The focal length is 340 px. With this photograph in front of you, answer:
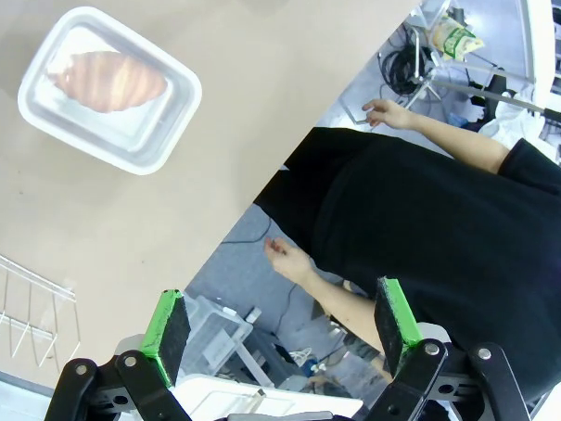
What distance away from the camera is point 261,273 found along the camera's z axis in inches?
76.95

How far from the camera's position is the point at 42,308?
1.270 feet

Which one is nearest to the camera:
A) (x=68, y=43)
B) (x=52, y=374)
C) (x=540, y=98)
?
(x=68, y=43)

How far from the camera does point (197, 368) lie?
187.0cm

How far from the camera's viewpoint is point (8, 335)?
36.1 centimetres

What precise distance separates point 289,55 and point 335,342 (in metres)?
2.859

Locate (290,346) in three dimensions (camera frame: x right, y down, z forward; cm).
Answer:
(8.1, 104.9, 247.3)

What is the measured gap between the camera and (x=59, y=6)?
27.0cm

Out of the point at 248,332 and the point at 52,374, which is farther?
the point at 248,332

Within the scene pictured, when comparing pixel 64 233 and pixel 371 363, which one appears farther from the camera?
pixel 371 363

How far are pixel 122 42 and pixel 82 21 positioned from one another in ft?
0.197

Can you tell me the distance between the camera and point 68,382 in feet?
0.244

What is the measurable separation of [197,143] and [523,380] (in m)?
0.581

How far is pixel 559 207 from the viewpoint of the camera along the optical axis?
1.331 feet

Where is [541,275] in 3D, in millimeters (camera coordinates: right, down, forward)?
(379, 93, 380)

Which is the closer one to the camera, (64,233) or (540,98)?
(64,233)

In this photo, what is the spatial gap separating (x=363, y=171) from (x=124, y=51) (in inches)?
18.31

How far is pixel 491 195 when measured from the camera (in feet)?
1.558

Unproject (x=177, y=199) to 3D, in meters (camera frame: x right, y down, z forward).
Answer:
(-0.146, -0.015, 0.465)

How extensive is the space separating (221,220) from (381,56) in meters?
1.715

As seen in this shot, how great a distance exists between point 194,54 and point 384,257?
1.400 feet

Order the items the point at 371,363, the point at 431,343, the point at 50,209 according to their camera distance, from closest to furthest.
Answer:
the point at 431,343, the point at 50,209, the point at 371,363

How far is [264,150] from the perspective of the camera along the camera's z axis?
20.55 inches
